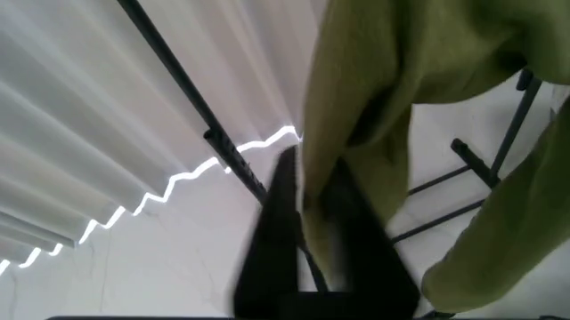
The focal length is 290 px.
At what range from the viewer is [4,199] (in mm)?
1237

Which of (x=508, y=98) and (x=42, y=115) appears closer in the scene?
(x=42, y=115)

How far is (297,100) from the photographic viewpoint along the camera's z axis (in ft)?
4.453

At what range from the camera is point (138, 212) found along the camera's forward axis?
1.509 m

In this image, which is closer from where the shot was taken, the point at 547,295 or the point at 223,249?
the point at 547,295

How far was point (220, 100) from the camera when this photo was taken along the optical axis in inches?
49.85

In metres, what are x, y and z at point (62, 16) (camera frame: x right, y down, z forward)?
(-0.665, -0.436, 0.855)

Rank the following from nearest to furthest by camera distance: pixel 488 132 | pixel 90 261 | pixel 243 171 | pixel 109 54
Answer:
pixel 243 171
pixel 109 54
pixel 488 132
pixel 90 261

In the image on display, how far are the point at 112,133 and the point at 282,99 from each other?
2.464 feet

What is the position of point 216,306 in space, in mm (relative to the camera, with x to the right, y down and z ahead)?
(-258, 566, 1107)

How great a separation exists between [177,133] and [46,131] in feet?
1.571

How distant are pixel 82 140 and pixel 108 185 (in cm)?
29.8

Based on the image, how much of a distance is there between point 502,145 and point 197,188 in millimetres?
1288

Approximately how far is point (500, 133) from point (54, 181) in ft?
6.211

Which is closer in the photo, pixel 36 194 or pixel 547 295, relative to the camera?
pixel 547 295

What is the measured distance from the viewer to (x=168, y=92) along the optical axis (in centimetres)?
113.6

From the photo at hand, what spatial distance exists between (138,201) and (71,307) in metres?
0.545

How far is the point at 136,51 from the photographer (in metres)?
0.997

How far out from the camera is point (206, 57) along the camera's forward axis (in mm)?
1103

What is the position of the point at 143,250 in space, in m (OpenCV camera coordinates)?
(-0.666, 0.428, 1.361)

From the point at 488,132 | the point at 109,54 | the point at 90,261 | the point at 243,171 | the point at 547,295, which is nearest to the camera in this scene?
the point at 243,171

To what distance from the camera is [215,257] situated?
122.6 cm

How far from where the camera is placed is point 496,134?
3.737 feet
